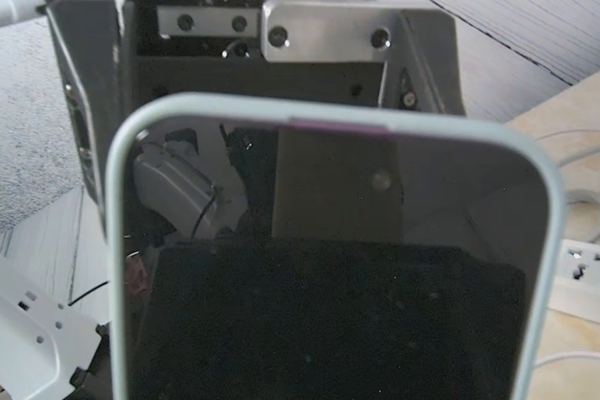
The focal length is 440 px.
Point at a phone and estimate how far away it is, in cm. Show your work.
Pixel: (265, 192)
Edge pixels: (112, 321), (541, 321)
Apparent span = 541 − 112 = 429 px
True span ≈ 6.6 cm
Depth = focal length × true span / apparent span = 440 × 6.6 / 429 = 6.8 cm
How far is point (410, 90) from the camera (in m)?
0.14
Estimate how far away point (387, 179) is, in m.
0.06
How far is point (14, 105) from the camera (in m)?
0.55
